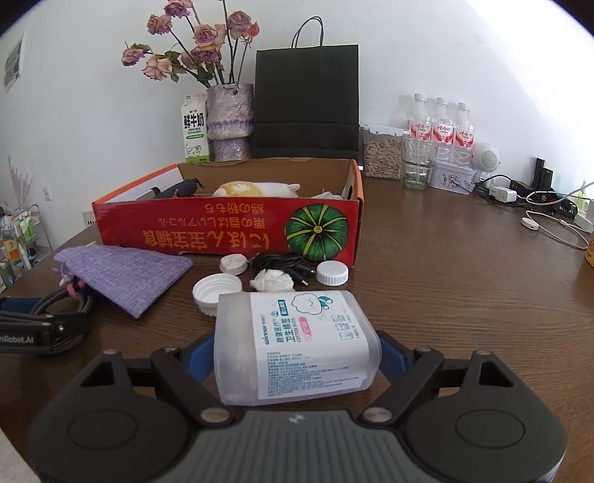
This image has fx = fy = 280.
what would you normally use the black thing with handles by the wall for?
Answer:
Carrying shopping or gifts.
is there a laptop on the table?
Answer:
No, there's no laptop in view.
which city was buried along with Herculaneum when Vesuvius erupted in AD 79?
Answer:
Pompeii was buried in that eruption.
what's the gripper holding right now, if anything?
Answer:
It looks to be holding a translucent plastic container with a white label between its blue-padded jaws.
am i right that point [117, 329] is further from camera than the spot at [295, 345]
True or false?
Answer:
True.
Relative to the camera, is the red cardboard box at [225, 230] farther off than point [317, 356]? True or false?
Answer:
True.
